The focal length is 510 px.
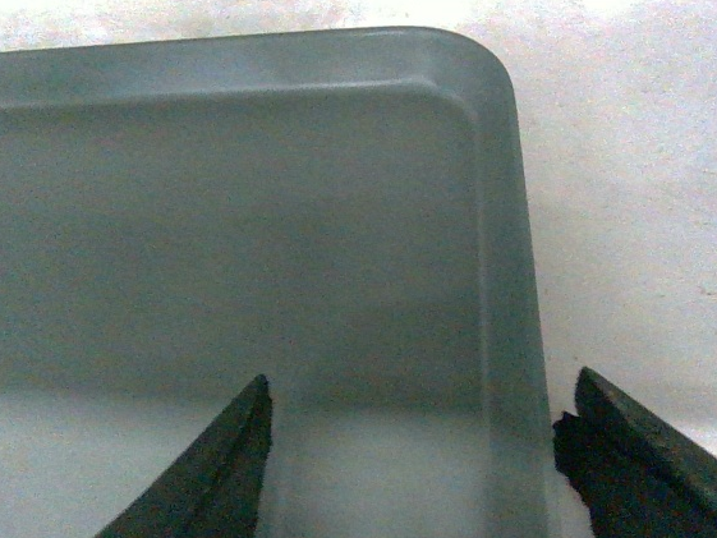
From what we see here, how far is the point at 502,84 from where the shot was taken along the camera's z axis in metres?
0.138

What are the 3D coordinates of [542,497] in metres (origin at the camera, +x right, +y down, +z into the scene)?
(0.032, 0.040, 0.087)

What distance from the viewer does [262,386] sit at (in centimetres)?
8.9

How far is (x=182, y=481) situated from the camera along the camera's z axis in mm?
72

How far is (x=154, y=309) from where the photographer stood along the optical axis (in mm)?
125

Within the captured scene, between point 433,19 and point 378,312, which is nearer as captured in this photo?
point 378,312

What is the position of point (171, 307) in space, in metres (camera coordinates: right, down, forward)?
(-0.045, 0.009, 0.125)

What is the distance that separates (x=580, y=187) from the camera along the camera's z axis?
131 mm

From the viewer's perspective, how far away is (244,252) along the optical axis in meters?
0.132

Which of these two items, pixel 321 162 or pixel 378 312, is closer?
pixel 378 312

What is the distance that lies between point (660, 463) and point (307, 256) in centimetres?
8.5

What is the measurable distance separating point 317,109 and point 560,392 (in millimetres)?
107

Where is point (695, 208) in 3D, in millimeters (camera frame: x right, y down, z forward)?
(83, -15, 124)

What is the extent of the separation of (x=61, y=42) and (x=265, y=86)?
0.115 meters

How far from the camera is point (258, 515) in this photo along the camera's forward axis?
0.095 meters

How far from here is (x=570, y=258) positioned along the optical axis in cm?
11.8

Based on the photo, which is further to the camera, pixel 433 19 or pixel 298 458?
pixel 433 19

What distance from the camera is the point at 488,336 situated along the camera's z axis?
10.9 cm

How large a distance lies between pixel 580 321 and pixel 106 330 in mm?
109

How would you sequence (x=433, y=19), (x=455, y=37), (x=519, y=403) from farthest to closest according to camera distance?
(x=433, y=19), (x=455, y=37), (x=519, y=403)

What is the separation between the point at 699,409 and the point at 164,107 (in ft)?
0.552

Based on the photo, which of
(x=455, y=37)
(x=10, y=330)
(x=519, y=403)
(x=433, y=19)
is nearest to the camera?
(x=519, y=403)

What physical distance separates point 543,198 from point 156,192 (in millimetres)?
107
